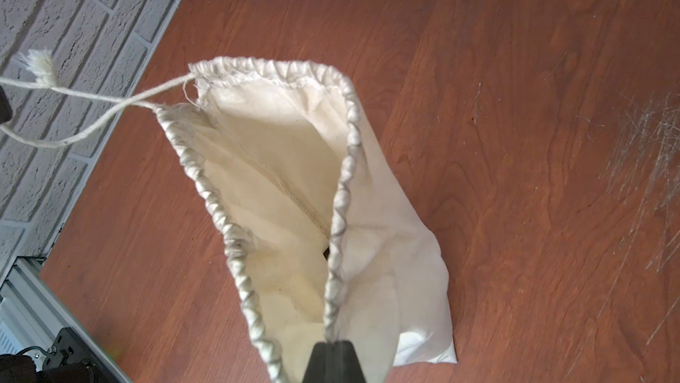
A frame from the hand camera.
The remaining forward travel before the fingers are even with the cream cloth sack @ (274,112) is 7.2 centimeters.
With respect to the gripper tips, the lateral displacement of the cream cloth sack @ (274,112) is 2.7 centimeters left.
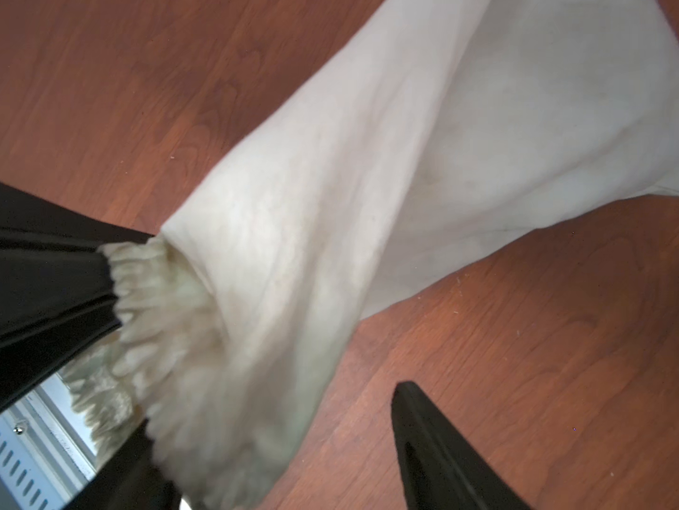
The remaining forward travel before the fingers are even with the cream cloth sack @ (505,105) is 7.5 centimeters.
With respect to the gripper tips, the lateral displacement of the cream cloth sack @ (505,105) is 8.5 centimeters right.
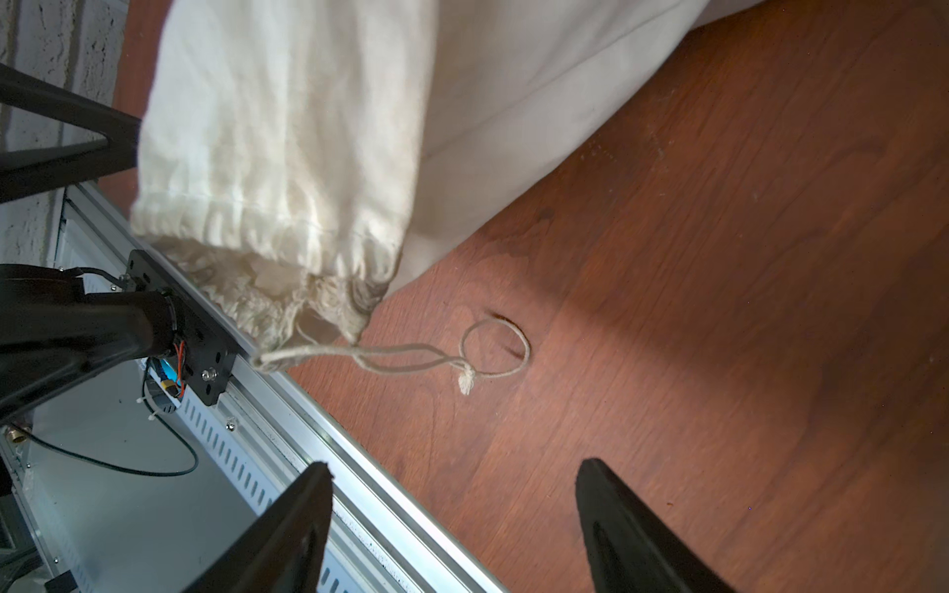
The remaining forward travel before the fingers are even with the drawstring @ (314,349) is 1.5 centimeters.
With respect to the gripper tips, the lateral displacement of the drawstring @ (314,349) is 4.1 centimeters left.
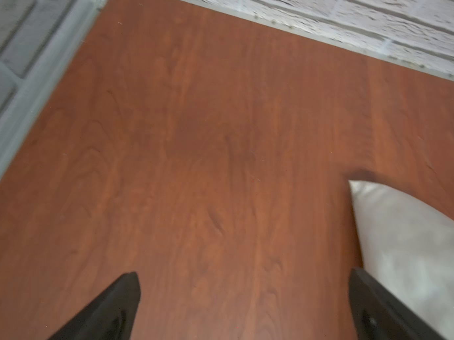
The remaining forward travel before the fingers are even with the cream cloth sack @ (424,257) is 10.9 centimeters.
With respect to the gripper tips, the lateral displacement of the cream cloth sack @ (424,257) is 20.1 centimeters right.
